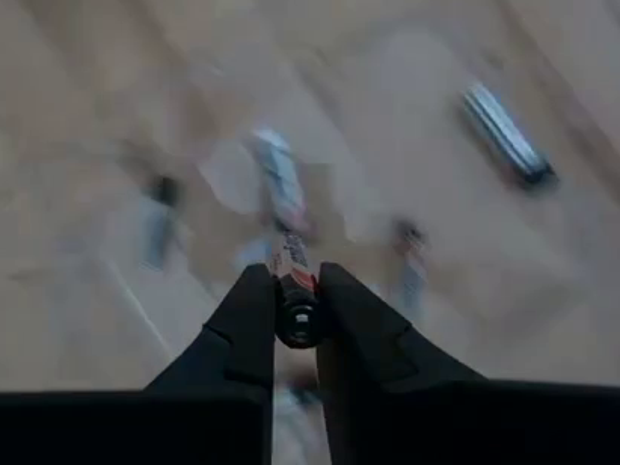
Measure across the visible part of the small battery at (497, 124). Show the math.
Physical span ≈ 5.0 cm
Edge pixels: (471, 89), (542, 183)
Span in the image = sqrt((542 - 471)^2 + (183 - 89)^2) = 118 px
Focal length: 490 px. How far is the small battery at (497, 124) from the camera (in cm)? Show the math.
Distance from the camera = focal length * physical span / span in the image = 490 * 5.0 / 118 = 20.8 cm
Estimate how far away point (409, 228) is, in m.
0.22
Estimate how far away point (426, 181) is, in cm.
21.7
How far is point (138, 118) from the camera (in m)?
0.23
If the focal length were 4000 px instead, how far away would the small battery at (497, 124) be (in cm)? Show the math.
Distance from the camera = focal length * physical span / span in the image = 4000 * 5.0 / 118 = 169.5 cm
